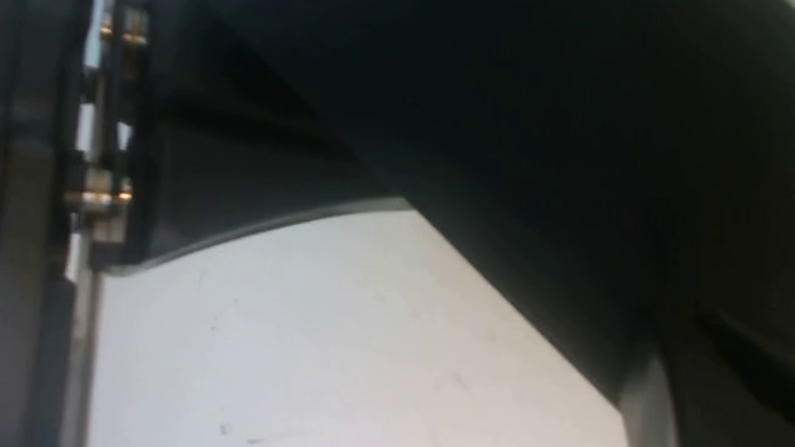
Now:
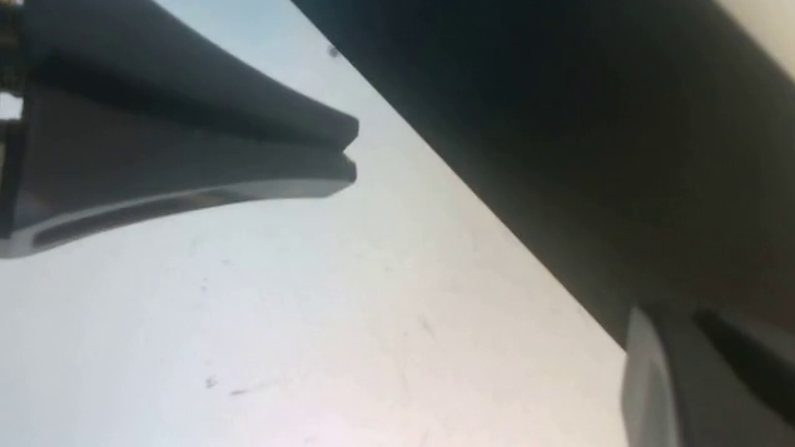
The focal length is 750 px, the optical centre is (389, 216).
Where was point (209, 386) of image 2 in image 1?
[224, 432]
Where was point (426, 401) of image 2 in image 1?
out of view
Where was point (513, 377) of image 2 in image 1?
[561, 441]
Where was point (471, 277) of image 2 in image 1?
[508, 325]
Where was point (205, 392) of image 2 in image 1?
[220, 438]
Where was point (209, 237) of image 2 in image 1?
[212, 272]
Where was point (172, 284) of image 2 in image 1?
[176, 322]
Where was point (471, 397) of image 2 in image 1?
out of view
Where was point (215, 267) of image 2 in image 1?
[221, 305]
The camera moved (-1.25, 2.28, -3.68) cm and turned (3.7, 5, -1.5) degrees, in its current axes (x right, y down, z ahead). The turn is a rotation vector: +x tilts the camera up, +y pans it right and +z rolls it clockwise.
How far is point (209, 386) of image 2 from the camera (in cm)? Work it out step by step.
Same point in image 1: (224, 432)
Lens distortion: small
Without the rotation = (224, 432) rotated by (-3.7, -5, 1.5) degrees = (143, 486)
Parallax in y = 486 - 386 = 100 px
Pixels from centre = 486 - 216 = 270 px
Depth = (focal length · move down - pixels from centre · move ahead) / parallax = (750 · 2.28 - 270 · (-3.68)) / 100 = (1710 - (-993.6)) / 100 = 2703.6 / 100 = 27.0 cm
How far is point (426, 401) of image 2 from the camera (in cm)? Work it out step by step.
Same point in image 1: out of view, so can't triangulate
Depth ≈ 24.7 cm
